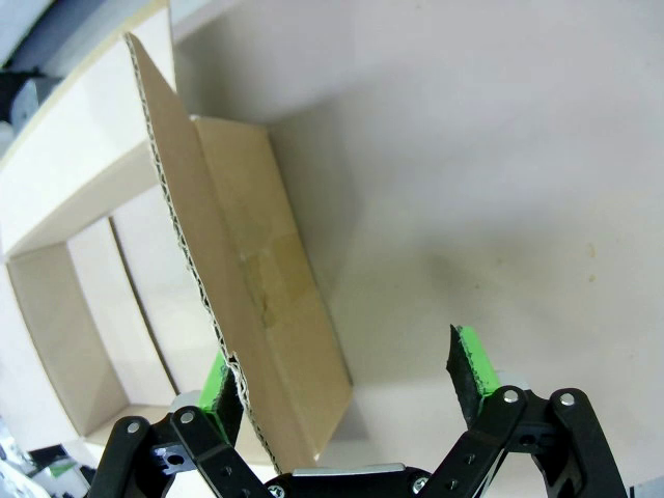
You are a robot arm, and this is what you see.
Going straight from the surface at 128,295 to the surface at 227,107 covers 25.0 centimetres.
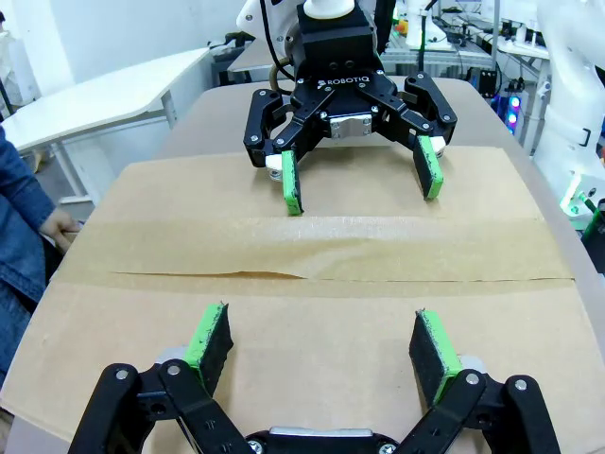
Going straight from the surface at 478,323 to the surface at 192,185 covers 21.9 centimetres.
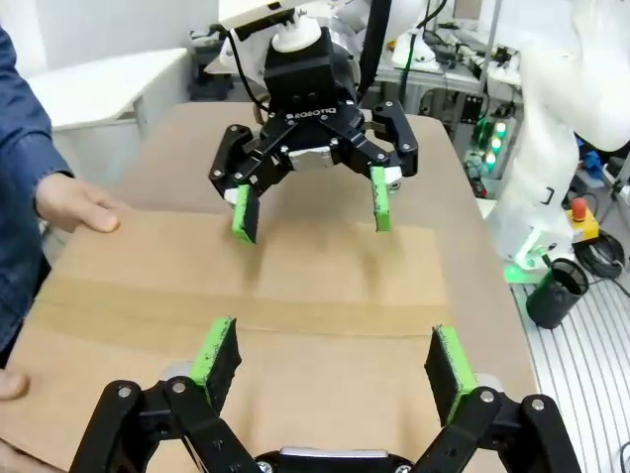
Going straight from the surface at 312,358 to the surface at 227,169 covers 14.7 centimetres.
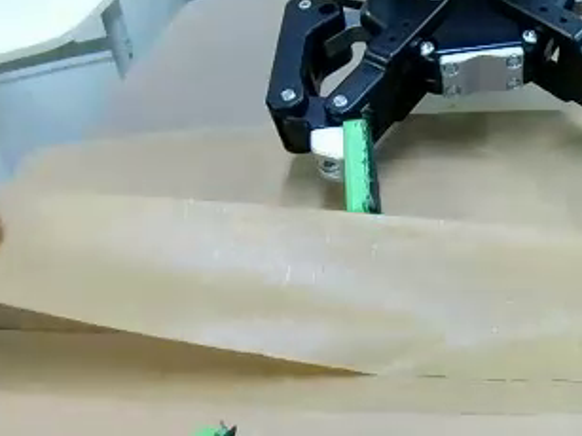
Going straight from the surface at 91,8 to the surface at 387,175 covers 73.3 centimetres.
